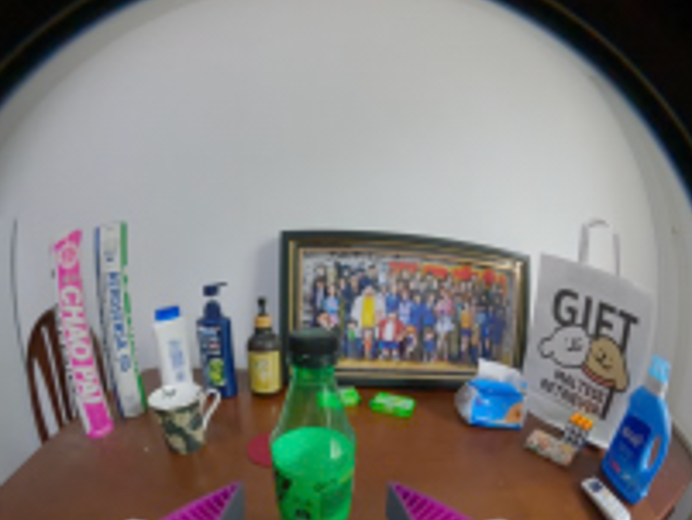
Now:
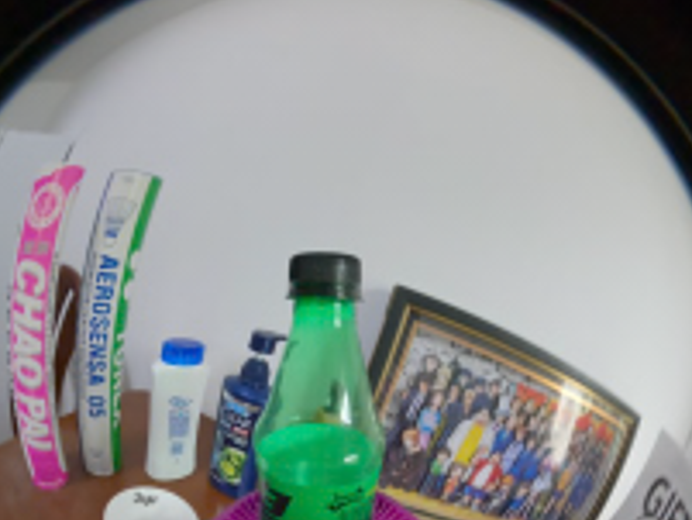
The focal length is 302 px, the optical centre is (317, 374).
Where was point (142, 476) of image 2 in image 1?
hidden
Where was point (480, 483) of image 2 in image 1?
[389, 337]
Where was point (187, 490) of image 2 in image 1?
hidden
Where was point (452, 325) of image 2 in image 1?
[324, 241]
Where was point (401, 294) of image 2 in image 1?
[286, 236]
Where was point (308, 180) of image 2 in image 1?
[209, 188]
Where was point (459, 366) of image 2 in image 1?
[340, 265]
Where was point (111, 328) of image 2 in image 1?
[123, 312]
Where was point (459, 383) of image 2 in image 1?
[344, 275]
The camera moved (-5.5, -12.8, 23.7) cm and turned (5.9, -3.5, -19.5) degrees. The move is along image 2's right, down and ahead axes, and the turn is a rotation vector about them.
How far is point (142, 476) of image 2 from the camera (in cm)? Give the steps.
In image 1: hidden, so can't triangulate
Depth by eye ≈ 37.2 cm
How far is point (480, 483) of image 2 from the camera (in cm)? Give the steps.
In image 1: (389, 337)
Lens distortion: too large to triangulate
Depth by eye ≈ 41.6 cm
